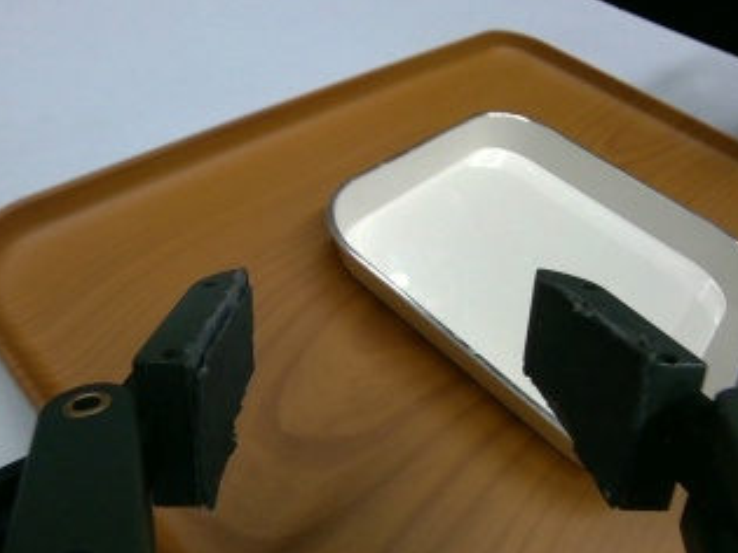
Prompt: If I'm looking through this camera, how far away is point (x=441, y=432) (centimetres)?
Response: about 16.5 cm

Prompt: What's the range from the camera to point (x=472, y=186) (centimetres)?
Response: about 25.5 cm

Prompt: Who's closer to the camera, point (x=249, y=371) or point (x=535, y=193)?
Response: point (x=249, y=371)

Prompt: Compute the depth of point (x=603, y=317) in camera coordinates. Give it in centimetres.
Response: about 8.1 cm

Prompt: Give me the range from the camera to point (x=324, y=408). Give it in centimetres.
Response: about 16.2 cm

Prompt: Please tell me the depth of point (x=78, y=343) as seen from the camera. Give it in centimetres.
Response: about 15.9 cm

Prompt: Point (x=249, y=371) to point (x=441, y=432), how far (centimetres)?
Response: about 9.0 cm

